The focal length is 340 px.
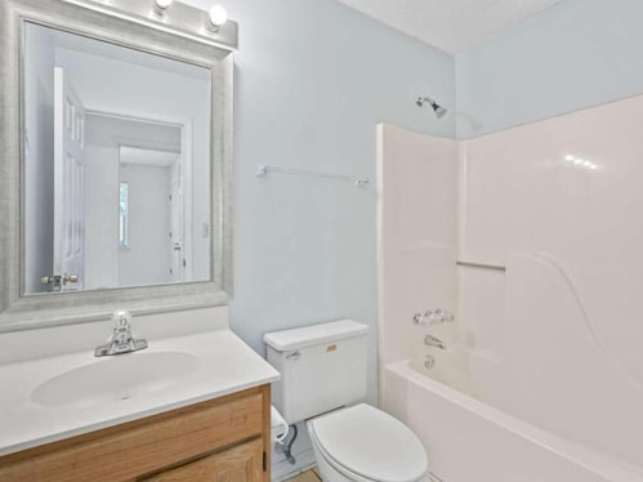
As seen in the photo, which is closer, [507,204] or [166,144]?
[166,144]

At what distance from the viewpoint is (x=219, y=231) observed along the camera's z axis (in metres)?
1.50

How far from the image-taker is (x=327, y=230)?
1807mm

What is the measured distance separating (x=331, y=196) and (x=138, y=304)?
3.35 feet

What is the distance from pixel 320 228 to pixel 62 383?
1.17 m

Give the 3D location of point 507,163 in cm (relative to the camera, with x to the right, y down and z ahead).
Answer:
(113, -48, 204)

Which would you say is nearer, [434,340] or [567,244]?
[567,244]

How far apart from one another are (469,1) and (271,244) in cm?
172

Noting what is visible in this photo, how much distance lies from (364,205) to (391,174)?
26 cm

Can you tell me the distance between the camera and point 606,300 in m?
1.62

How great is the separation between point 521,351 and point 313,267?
1.26m

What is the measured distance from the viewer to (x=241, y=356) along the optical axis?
121 centimetres

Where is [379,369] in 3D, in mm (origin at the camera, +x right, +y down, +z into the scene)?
(340, 744, 2009)

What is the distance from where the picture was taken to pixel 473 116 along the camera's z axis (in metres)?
2.32

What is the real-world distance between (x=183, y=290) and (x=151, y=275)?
137mm

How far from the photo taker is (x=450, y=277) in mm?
2275

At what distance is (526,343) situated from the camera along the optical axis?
6.19ft

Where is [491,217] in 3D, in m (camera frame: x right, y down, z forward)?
(1.07, -0.15, 2.12)

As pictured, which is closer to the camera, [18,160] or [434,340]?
[18,160]

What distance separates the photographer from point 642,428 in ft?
4.94

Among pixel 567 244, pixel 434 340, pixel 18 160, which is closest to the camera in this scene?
pixel 18 160

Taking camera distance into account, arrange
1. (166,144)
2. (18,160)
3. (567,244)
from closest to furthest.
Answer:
(18,160), (166,144), (567,244)

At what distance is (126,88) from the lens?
1339 millimetres
